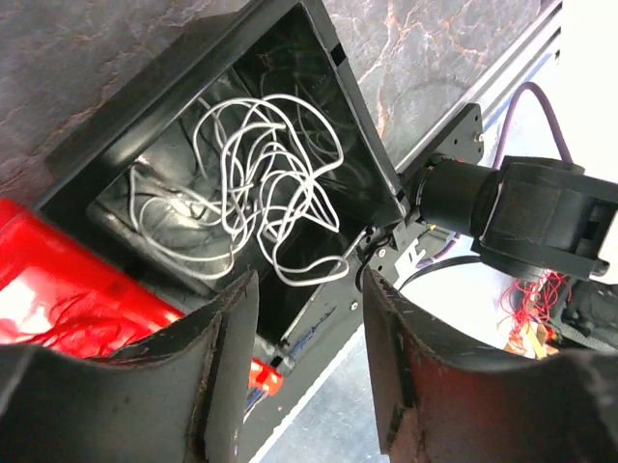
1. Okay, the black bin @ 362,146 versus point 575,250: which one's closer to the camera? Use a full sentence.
Comparing the black bin @ 362,146 and point 575,250, the smaller distance from the camera belongs to the black bin @ 362,146.
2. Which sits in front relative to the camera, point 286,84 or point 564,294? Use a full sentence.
Looking at point 286,84 and point 564,294, what sits nearer the lens is point 286,84.
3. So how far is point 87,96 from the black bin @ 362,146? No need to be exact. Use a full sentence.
The segment joining point 87,96 and the black bin @ 362,146 has a length of 5 inches.
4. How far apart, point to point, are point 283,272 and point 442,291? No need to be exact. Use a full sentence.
The vector from point 283,272 to point 442,291 has a length of 11 inches.
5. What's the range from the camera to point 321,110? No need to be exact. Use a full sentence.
Point 321,110 lies at roughly 7 inches from the camera.
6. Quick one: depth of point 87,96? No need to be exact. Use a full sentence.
The range from the camera to point 87,96 is 7 inches.
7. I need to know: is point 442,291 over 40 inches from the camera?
Nope
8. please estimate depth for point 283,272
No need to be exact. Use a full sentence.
Point 283,272 is at a depth of 10 inches.
